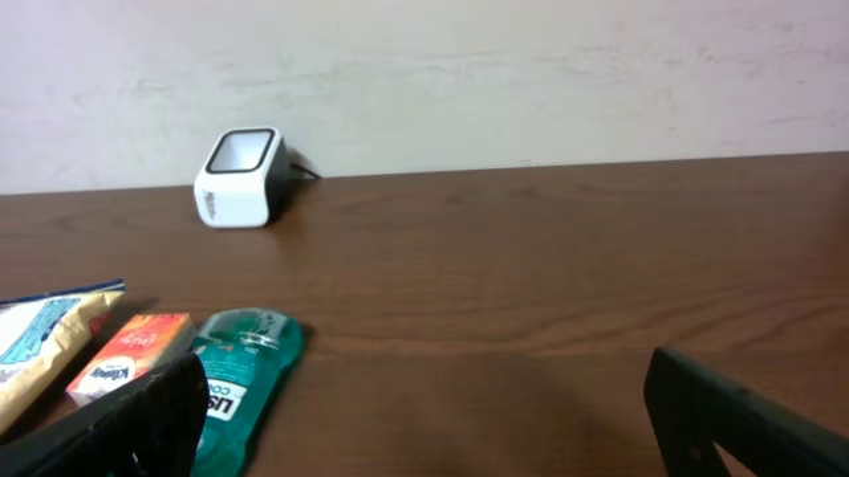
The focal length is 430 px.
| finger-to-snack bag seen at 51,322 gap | 14.1 inches |
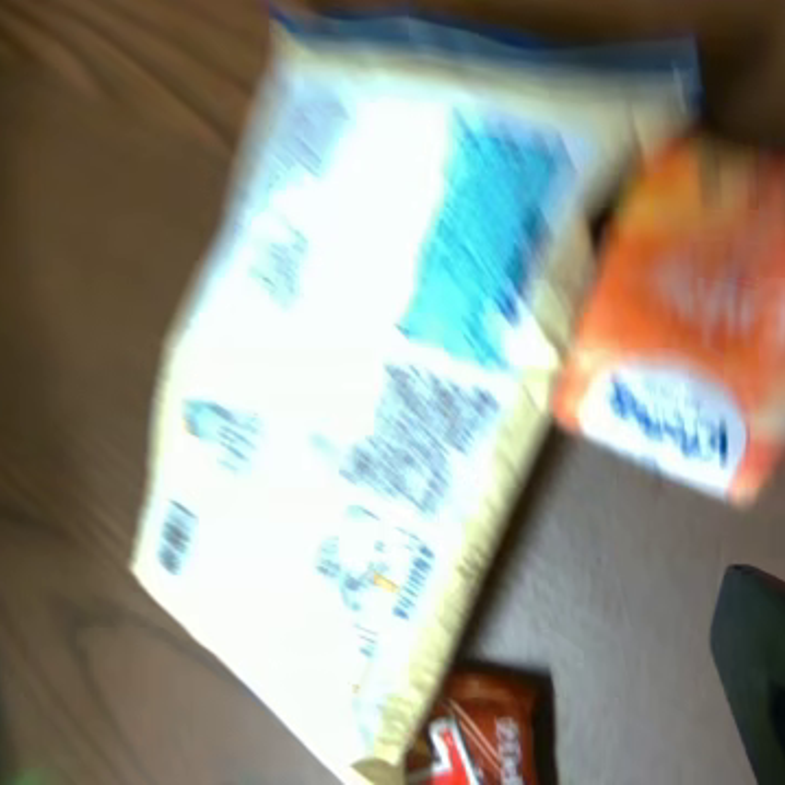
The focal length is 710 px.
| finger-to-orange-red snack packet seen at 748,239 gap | 5.0 inches |
